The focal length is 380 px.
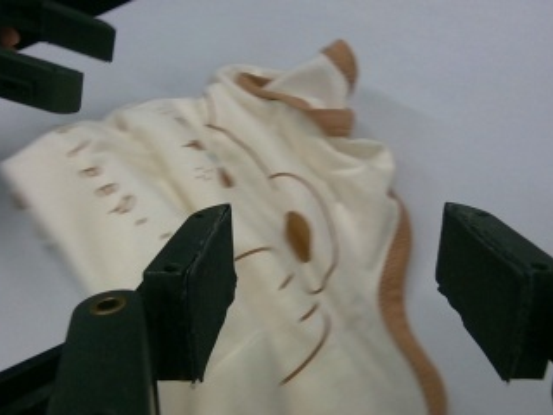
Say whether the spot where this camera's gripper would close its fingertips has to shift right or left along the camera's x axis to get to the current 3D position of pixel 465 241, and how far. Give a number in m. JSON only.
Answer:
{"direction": "right", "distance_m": 0.025}

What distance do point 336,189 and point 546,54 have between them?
0.194 metres

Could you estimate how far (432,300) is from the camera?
0.155 meters

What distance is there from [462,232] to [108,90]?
325mm

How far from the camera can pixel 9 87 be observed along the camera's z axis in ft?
0.604

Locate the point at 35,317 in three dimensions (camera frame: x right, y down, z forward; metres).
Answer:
(-0.118, 0.054, 0.193)

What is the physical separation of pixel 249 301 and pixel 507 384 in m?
0.098

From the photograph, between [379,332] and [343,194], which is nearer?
[379,332]

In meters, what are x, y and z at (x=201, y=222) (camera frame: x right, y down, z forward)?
(-0.017, 0.003, 0.090)

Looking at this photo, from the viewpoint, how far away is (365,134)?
22.7 centimetres

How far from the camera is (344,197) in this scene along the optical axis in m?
0.175

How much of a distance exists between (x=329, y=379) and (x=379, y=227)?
0.226 ft

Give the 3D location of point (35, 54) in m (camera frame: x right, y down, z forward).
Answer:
(-0.252, -0.161, 0.412)

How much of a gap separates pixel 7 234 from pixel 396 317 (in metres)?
0.229

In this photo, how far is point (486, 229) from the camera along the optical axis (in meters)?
0.078

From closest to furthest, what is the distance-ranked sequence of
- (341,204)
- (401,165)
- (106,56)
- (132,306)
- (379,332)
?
(132,306) → (379,332) → (341,204) → (401,165) → (106,56)

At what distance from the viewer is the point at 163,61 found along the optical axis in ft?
1.137

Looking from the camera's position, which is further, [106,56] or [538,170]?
[106,56]

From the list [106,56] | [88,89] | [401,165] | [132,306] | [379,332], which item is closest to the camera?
[132,306]

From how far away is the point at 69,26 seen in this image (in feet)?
0.779

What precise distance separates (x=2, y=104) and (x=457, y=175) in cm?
38.1

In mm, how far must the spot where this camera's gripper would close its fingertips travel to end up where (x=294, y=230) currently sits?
56

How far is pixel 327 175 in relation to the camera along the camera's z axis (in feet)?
0.592

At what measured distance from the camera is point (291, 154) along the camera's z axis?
188 mm

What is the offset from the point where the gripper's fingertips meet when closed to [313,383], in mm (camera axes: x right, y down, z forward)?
(-4, 57, 23)

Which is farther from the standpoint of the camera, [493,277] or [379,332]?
[379,332]

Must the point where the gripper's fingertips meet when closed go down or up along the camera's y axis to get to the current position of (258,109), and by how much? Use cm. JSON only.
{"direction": "up", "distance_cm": 5.8}
